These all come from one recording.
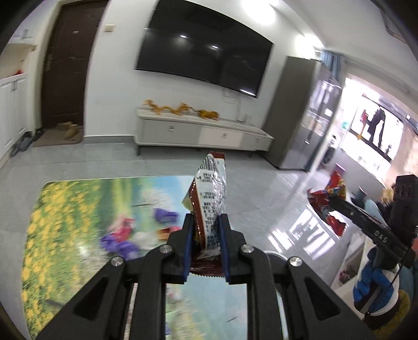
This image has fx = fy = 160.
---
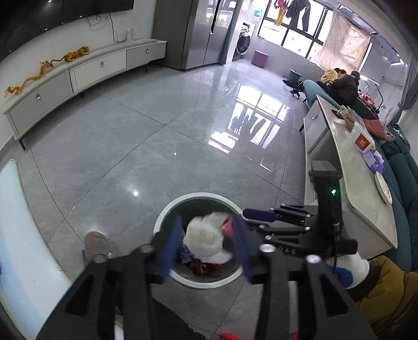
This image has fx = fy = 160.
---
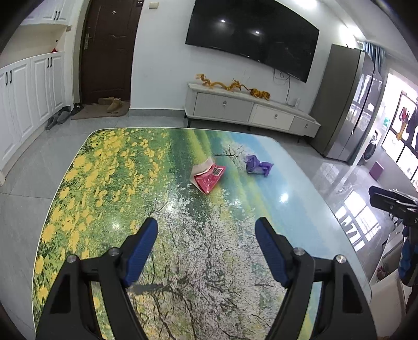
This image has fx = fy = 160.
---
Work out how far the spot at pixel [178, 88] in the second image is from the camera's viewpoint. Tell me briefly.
1.35m or so.
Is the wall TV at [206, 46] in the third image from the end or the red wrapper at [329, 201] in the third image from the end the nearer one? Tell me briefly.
The red wrapper.
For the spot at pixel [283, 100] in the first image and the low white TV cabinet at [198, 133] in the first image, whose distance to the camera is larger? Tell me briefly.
Looks like the spot at pixel [283, 100] in the first image.
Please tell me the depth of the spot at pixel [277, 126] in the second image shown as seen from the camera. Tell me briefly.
I'd say 1.29m.
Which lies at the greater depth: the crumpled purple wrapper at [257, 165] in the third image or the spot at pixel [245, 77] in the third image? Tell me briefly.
Farther: the spot at pixel [245, 77] in the third image
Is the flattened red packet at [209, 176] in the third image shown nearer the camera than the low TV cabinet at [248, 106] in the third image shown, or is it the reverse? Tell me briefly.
Pretty sure it's the flattened red packet.
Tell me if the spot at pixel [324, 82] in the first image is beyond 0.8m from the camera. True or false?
True
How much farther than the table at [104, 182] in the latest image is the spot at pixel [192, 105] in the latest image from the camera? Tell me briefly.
by 1.13m
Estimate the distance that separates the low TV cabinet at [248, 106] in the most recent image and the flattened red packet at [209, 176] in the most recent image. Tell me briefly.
Roughly 1.45m.
